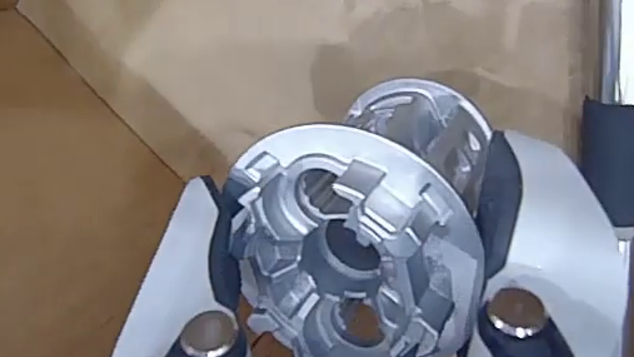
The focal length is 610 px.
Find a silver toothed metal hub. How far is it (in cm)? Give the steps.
Position in the image: (362, 286)
Edge pixels: (235, 219), (478, 232)
Span in pixels = sqrt((478 - 235)^2 + (232 - 219)^2) = 243 px
Real span: about 4.5 cm
Depth = focal length * real span / span in pixels = 610 * 4.5 / 243 = 11.3 cm
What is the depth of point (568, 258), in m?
0.093
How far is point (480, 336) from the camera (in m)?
0.085
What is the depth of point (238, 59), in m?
0.200
